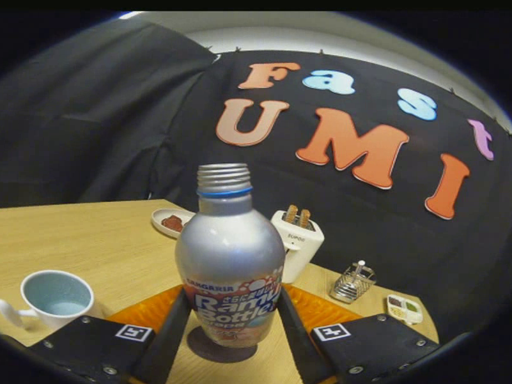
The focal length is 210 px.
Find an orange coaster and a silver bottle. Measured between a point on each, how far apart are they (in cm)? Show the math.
Orange coaster: pixel (319, 309), depth ≈ 10.2 cm
Silver bottle: pixel (229, 271), depth ≈ 9.7 cm
Offset in the image plane ≈ 6.1 cm
Depth offset = 10.2 - 9.7 = 0.5 cm
Total distance = sqrt(offset in the image plane^2 + depth offset^2) = sqrt(6.1^2 + 0.5^2) = 6.1 cm
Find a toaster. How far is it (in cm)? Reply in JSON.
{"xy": [298, 242], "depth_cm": 42.9}
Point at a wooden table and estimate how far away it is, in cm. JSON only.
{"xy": [82, 245], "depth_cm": 33.5}
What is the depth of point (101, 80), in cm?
46.8
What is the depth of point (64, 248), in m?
0.29
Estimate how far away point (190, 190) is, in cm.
86.6
